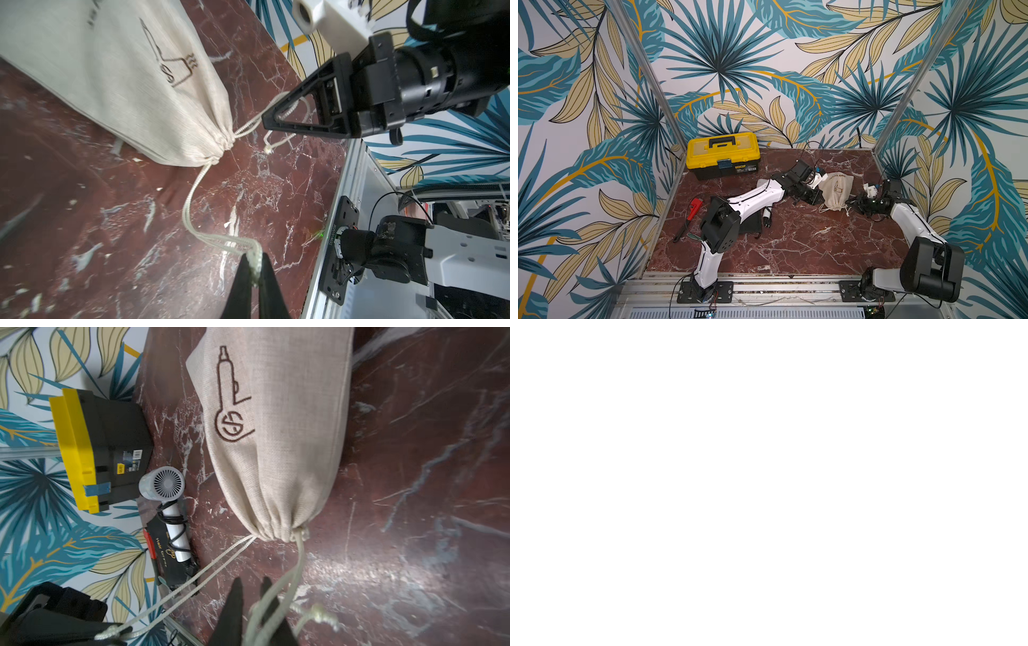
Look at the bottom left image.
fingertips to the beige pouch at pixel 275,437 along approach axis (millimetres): 44
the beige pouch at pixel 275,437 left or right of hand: right
